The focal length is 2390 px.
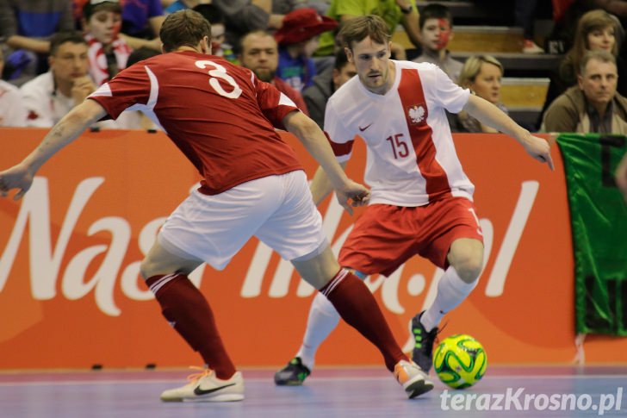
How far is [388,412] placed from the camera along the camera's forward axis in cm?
1205

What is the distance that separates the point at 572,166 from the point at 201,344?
5.92 meters

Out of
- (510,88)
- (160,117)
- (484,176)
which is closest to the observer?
(160,117)

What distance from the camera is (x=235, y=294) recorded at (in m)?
16.9

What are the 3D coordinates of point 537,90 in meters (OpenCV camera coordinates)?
(2.43, -1.29, 25.87)

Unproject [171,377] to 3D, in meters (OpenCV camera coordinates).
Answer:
(-0.93, 1.10, 15.65)

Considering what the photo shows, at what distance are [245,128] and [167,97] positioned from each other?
0.49 metres

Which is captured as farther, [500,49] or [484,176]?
[500,49]

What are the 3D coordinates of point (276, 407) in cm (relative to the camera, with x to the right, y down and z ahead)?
(-20, 103, 1247)

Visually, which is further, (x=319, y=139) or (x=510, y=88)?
(x=510, y=88)

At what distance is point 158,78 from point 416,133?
8.22ft

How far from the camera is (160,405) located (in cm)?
1274

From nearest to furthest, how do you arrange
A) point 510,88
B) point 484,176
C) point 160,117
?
point 160,117 < point 484,176 < point 510,88

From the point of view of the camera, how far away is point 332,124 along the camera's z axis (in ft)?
47.4

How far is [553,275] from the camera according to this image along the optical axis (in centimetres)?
1792

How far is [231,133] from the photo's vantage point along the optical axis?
12.5 meters

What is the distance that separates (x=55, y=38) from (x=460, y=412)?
6.85 metres

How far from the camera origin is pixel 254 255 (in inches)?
670

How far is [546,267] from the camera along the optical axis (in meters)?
17.9

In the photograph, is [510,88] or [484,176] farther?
[510,88]

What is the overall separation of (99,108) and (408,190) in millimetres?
3124

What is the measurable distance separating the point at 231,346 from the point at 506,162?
2.57m

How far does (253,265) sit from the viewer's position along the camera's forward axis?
17.0 metres
